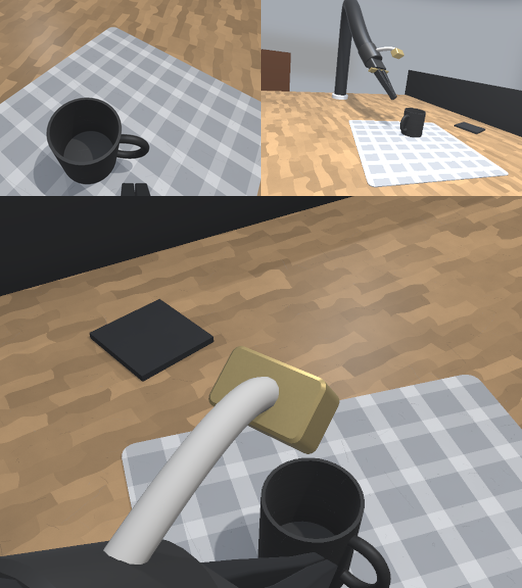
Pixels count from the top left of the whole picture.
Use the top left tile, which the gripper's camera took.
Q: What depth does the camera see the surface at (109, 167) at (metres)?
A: 0.218 metres
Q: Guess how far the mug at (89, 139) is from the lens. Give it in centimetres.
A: 26.9 centimetres
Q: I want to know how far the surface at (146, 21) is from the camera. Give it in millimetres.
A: 479 millimetres
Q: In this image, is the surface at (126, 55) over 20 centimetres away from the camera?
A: Yes
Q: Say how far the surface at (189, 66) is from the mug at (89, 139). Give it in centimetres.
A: 25.6 centimetres
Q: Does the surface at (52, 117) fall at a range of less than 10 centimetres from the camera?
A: No
